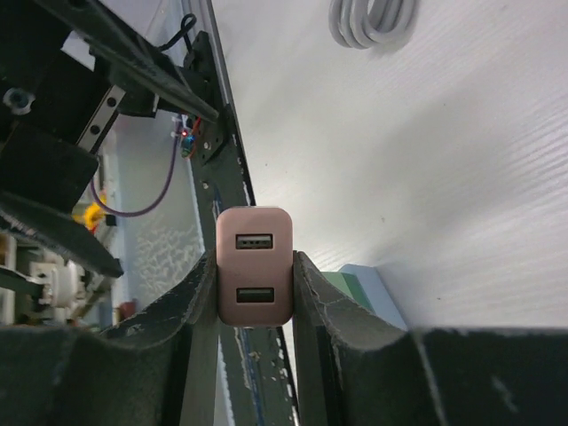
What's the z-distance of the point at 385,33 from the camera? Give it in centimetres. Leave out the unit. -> 29.0
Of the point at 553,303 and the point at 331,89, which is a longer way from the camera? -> point at 331,89
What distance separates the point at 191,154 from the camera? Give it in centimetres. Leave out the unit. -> 55.7
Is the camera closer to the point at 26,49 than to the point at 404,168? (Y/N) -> Y
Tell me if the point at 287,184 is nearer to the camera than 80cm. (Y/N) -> Y
